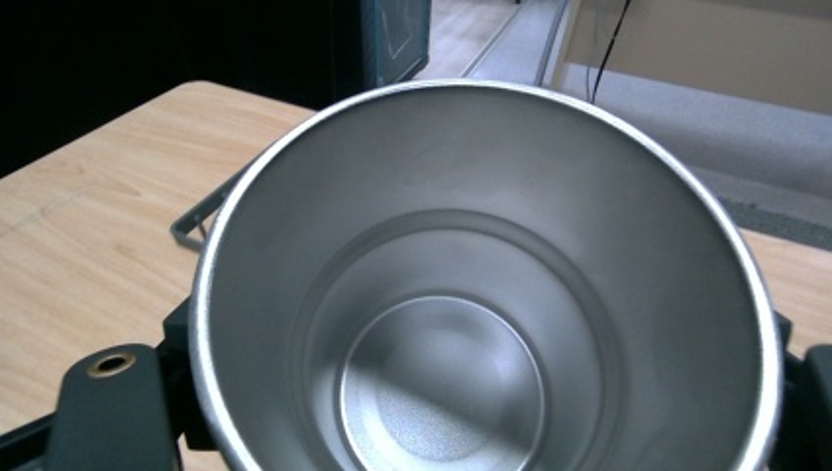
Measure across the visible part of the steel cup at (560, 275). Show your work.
True size ≈ 7.0 cm
Endpoints: (197, 275), (758, 275)
Size in the image = 758 - 197 = 561 px
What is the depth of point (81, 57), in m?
1.043
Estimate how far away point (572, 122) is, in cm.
7.1
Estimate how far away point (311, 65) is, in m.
1.411
